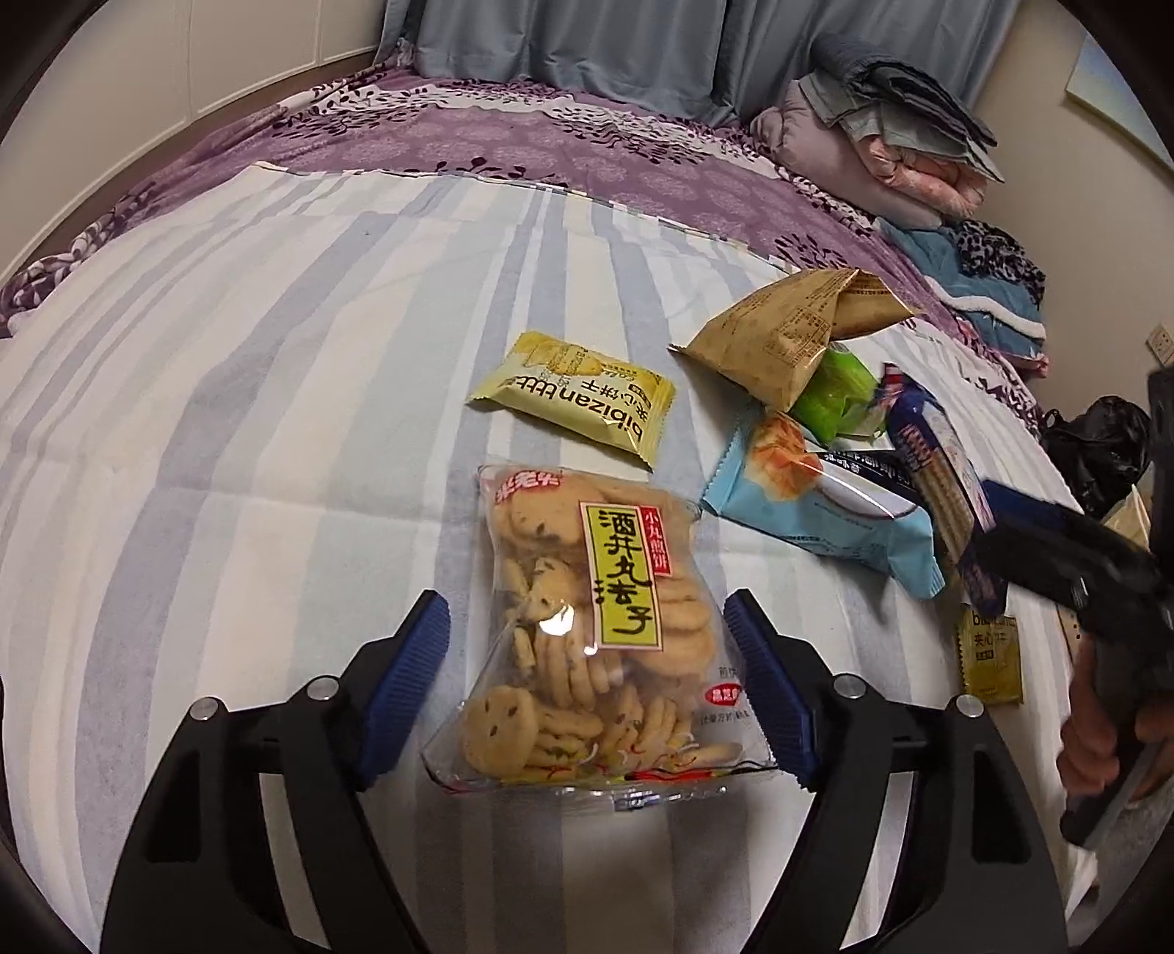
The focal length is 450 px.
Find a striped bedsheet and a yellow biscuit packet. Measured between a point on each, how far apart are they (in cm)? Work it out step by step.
Striped bedsheet: at (242, 445), depth ≈ 13.3 cm
Yellow biscuit packet: at (613, 402), depth ≈ 16.8 cm
Offset across the image ≈ 13.9 cm
Depth offset = 16.8 − 13.3 = 3.5 cm
Straight-line distance = √(offset across the image² + depth offset²) = √(13.9² + 3.5²) = 14.3 cm
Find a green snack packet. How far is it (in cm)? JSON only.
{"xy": [833, 405], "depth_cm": 19.1}
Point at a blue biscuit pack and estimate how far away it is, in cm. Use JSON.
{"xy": [850, 505], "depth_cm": 14.2}
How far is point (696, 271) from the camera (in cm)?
30.5
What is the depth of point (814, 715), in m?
0.065
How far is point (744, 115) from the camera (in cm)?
98.9
